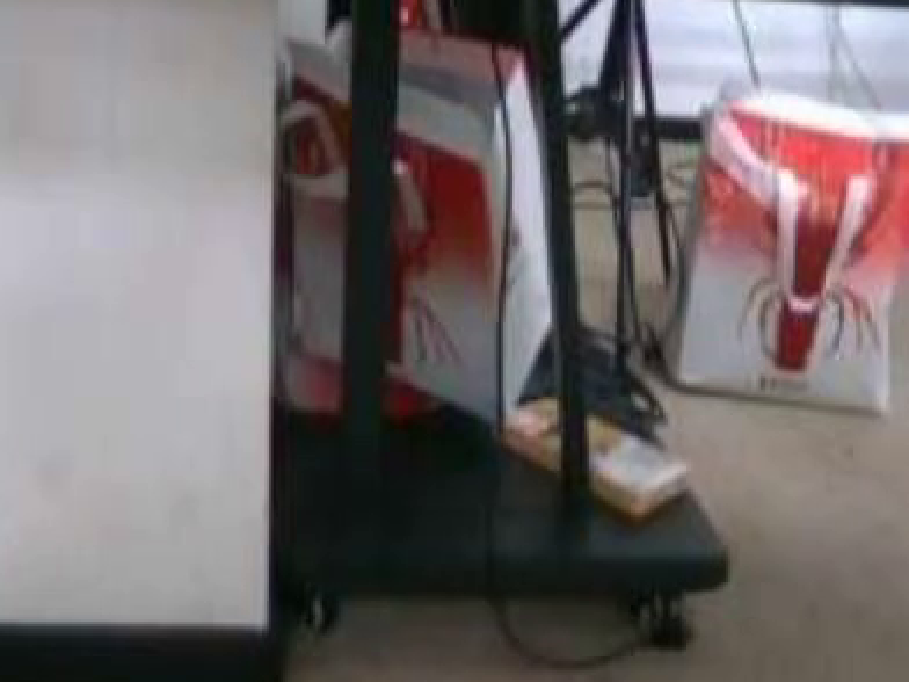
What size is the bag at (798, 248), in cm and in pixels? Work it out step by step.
Physical span ~ 26.4 cm
Edge pixels: (692, 232), (900, 265)
Span in the image = sqrt((900 - 692)**2 + (265 - 232)**2) = 211 px
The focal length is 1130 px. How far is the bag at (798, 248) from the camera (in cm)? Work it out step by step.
Depth = focal length * physical span / span in the image = 1130 * 26.4 / 211 = 141.4 cm
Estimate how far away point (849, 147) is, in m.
1.452
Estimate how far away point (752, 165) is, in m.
1.468
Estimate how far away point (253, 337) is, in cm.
86.6
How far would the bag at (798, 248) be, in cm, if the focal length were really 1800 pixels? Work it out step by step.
Depth = focal length * physical span / span in the image = 1800 * 26.4 / 211 = 225.2 cm
